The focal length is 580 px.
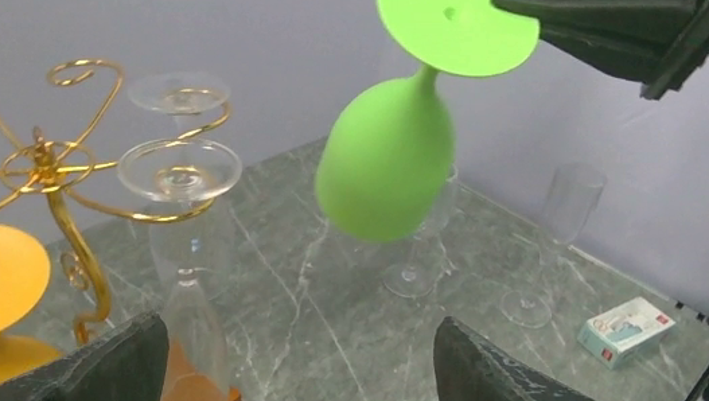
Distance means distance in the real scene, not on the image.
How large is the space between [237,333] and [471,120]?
0.56m

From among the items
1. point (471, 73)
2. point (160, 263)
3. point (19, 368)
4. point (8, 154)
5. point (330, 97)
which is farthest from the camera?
point (330, 97)

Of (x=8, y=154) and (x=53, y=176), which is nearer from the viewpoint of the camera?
(x=53, y=176)

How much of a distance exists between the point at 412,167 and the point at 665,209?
63.6cm

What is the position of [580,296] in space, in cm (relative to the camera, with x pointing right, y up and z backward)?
(30.9, -13.3, -80.2)

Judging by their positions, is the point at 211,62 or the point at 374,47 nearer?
the point at 211,62

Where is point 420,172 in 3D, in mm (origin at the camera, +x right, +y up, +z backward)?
(38, 15, -341)

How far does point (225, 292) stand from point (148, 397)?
617 mm

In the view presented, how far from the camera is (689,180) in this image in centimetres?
79.7

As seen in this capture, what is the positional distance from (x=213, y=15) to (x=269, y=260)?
13.47 inches

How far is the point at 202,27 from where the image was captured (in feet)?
2.63

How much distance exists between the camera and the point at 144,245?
2.576 feet

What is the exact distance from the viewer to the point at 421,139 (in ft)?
1.09

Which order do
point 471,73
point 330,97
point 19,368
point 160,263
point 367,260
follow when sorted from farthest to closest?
point 330,97, point 367,260, point 160,263, point 19,368, point 471,73

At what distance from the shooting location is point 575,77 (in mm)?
859

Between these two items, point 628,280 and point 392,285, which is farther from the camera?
point 628,280

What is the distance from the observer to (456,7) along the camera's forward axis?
26.8 centimetres

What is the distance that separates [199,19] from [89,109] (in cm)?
19.1

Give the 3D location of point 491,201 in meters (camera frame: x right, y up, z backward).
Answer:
(0.225, -0.003, -0.976)

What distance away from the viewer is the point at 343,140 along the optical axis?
35.2 centimetres

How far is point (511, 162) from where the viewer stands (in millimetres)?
984

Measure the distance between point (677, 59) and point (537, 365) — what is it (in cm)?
49.7

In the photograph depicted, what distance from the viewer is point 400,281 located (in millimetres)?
783
